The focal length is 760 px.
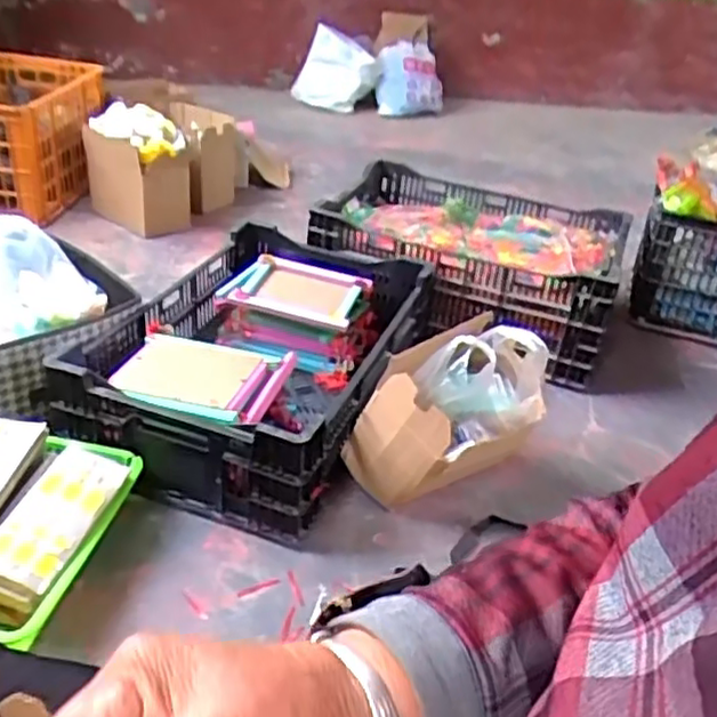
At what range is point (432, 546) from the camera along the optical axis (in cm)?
104.9

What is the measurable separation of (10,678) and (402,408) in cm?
54.8

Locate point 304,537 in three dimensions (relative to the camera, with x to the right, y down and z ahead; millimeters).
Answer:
(-76, 249, 1054)

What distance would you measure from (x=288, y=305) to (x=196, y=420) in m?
0.392

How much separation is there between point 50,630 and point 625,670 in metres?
0.816

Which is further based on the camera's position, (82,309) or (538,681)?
(82,309)

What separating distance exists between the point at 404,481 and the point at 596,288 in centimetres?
51.4

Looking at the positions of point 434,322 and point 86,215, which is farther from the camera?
point 86,215

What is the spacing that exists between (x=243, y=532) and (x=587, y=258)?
901 mm

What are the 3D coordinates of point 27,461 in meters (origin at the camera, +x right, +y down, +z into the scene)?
(-0.451, 0.141, 1.031)

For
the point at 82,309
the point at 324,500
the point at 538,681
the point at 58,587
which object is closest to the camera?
the point at 538,681

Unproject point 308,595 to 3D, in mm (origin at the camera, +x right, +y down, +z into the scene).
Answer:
(-65, 309, 985)

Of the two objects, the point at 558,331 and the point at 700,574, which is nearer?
the point at 700,574

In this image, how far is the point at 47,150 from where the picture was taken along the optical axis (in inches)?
82.97

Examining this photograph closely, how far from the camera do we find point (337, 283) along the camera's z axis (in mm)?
1460

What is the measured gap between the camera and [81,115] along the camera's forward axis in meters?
2.419

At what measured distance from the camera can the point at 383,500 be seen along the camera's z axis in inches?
44.71

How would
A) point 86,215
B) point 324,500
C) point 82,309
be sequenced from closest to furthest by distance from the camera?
point 324,500 → point 82,309 → point 86,215

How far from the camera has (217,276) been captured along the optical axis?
1443mm

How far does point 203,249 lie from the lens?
74.97 inches

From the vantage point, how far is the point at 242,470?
1.028 m

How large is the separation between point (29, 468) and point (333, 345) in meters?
0.571

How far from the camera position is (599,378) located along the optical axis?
149.3 cm
